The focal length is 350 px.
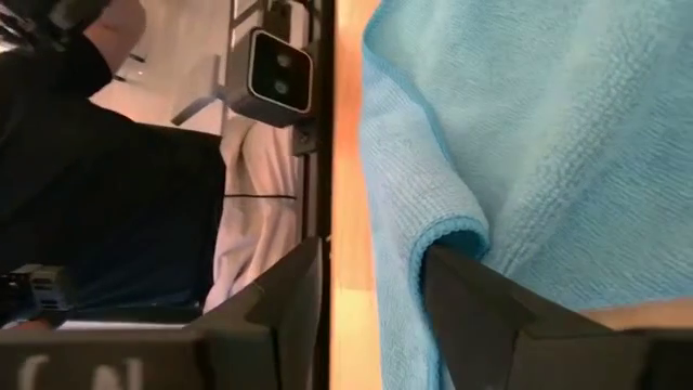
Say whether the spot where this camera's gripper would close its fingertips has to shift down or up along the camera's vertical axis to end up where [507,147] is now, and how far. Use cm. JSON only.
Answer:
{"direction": "up", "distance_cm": 3.6}

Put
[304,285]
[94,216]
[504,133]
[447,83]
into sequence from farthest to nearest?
[94,216]
[447,83]
[504,133]
[304,285]

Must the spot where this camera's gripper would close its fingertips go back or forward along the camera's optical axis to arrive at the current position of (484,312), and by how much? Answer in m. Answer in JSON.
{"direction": "back", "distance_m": 0.042}

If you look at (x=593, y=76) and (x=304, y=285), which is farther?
(x=593, y=76)

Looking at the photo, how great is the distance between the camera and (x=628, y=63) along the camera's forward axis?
0.325 ft

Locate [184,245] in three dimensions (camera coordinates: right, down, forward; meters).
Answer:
(-0.283, 0.091, 0.630)

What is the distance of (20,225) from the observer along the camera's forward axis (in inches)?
20.28

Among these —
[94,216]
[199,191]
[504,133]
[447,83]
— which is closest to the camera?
[504,133]

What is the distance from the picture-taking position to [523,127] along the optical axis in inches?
5.05

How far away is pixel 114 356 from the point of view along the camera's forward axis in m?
0.04

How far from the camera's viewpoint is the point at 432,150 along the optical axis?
0.13m

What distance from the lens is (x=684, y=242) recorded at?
97mm

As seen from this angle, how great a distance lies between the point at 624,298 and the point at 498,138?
0.215 feet

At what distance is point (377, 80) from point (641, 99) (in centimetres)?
10.0

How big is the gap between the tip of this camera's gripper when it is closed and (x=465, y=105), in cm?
8.0

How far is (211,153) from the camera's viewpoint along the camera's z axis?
695mm

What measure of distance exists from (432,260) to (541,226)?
0.04 m

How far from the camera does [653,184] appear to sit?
10.0cm

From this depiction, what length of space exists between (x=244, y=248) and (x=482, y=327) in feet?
1.98

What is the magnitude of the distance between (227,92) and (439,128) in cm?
13.1

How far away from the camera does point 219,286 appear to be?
0.63 meters

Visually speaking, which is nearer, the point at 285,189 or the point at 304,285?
the point at 304,285

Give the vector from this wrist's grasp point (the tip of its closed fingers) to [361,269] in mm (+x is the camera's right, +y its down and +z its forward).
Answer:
(0, 23, 86)

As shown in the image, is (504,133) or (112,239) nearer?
(504,133)

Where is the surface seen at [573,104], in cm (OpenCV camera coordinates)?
(7.1, -2.8, 10.7)

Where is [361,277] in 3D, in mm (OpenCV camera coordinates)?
(10, 46, 194)

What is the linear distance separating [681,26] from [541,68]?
0.04 m
